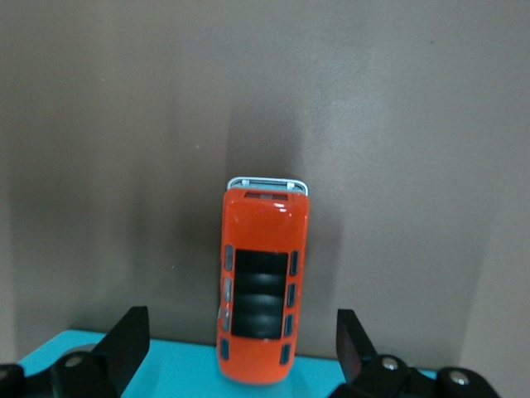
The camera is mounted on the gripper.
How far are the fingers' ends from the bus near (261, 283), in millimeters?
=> The bus near (261, 283) is 19 mm away.
